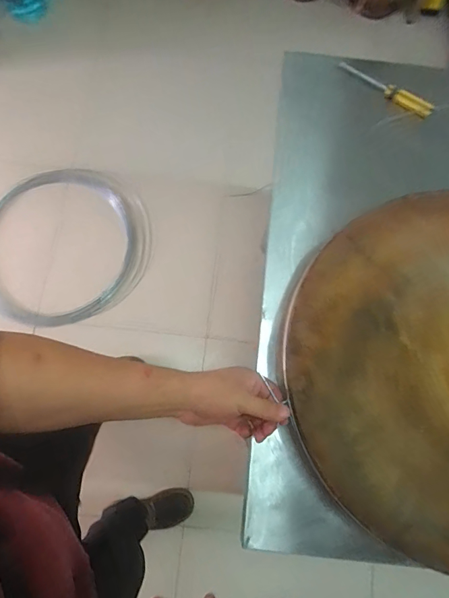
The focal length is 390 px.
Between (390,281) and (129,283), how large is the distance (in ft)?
3.527

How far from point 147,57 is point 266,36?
22.33 inches

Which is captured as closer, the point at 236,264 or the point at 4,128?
the point at 236,264

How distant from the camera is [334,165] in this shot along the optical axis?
2.492 ft

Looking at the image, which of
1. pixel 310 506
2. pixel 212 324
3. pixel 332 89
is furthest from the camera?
pixel 212 324

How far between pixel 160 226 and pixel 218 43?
1000 mm

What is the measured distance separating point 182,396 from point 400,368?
0.269 m

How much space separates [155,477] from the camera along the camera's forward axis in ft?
3.891

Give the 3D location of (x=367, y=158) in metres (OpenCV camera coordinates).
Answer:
(0.270, -0.267, 0.731)

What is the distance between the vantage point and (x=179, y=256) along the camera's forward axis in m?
1.487

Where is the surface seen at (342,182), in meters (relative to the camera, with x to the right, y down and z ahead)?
(0.234, -0.232, 0.767)

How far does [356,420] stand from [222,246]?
1097 millimetres

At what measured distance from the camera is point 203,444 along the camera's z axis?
1.211 m

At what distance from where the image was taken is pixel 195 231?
1.500 m

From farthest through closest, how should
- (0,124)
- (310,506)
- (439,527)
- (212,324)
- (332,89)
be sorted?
1. (0,124)
2. (212,324)
3. (332,89)
4. (310,506)
5. (439,527)

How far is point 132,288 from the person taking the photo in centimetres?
141.6

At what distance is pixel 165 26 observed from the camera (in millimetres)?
1764

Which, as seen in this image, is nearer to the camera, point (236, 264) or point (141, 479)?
point (141, 479)

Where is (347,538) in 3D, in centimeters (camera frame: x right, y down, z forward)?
(15.9, 30.9, 49.7)

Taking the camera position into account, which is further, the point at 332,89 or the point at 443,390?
the point at 332,89

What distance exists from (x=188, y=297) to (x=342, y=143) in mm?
847

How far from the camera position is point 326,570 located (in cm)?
133.2

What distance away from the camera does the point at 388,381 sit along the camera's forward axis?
47.2cm
